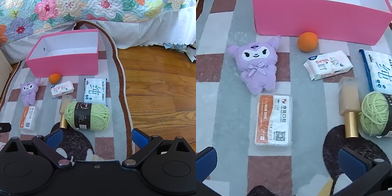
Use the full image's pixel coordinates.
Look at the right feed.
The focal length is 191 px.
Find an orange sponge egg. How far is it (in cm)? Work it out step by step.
Location: (307, 41)
Edges: (297, 42), (318, 42)
Size in the image = 318 - 297 = 21 px
True size ≈ 4.3 cm
Depth = focal length × true size / size in the image = 191 × 4.3 / 21 = 39.1 cm
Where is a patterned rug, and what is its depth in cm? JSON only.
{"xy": [222, 89], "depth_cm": 35.5}
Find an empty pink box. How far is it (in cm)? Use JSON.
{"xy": [321, 21], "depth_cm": 35.2}
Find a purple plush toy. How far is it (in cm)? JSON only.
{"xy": [255, 64], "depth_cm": 33.4}
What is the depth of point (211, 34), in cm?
40.8
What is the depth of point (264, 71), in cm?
32.9
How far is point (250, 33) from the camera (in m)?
0.408
